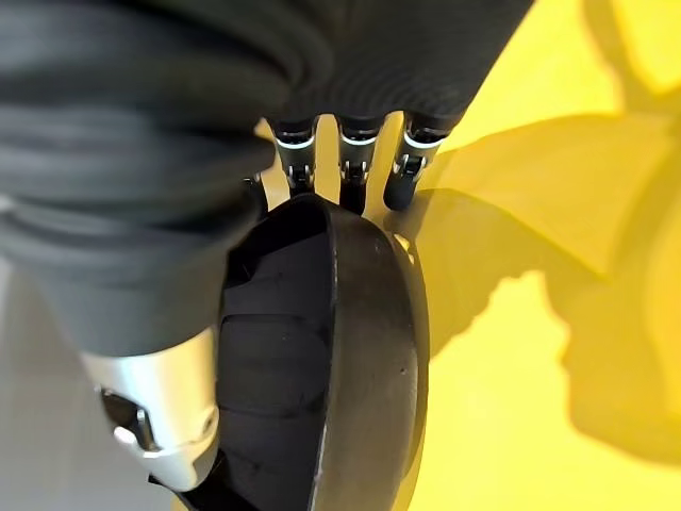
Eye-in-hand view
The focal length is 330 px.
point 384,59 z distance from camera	64 mm.
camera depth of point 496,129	130 mm.
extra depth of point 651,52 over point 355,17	45 mm.
